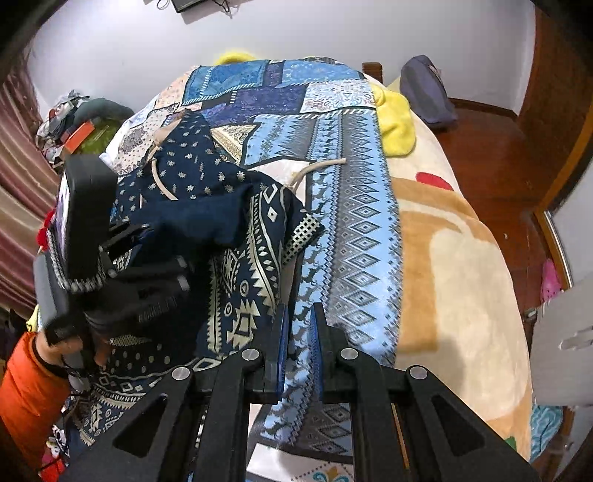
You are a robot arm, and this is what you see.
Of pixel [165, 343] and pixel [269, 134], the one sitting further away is pixel [269, 134].
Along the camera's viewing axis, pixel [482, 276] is 0.157 m out.
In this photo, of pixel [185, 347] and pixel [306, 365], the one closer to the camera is pixel [306, 365].
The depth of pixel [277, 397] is 0.062 m.
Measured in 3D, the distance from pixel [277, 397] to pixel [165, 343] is 0.187 m.
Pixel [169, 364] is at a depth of 0.175 m.
